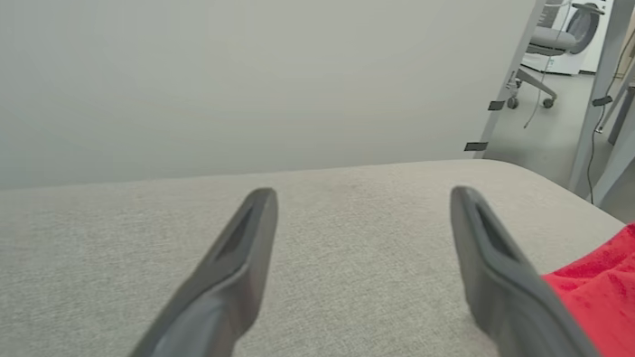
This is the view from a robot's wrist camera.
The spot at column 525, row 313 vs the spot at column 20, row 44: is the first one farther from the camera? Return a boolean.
False
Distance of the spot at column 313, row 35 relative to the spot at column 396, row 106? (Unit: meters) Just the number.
0.210
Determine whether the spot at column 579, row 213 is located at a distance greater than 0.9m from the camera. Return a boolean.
False
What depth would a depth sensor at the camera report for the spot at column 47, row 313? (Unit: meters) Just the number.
0.251
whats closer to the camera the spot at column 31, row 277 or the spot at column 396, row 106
spot at column 31, row 277
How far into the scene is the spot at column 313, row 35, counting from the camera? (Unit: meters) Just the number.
0.637
